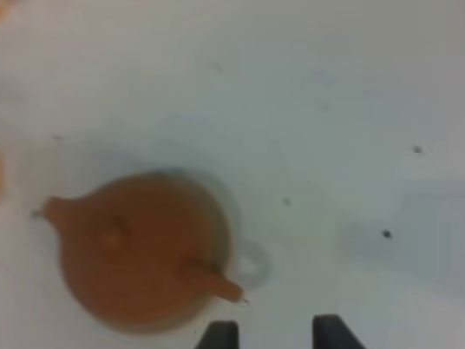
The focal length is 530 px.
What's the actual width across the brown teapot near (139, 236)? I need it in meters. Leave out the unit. 0.093
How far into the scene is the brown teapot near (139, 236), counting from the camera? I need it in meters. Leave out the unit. 0.292
